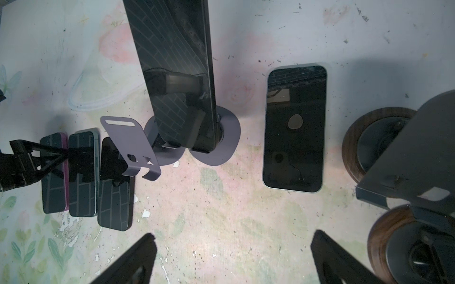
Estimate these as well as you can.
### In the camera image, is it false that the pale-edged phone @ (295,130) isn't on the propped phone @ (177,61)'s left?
No

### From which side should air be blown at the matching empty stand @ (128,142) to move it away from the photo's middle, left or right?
Right

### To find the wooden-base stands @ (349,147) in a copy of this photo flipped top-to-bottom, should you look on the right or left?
Right

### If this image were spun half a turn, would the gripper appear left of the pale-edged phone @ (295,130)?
No

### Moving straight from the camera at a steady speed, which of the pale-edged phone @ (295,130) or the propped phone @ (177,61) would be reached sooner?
The propped phone

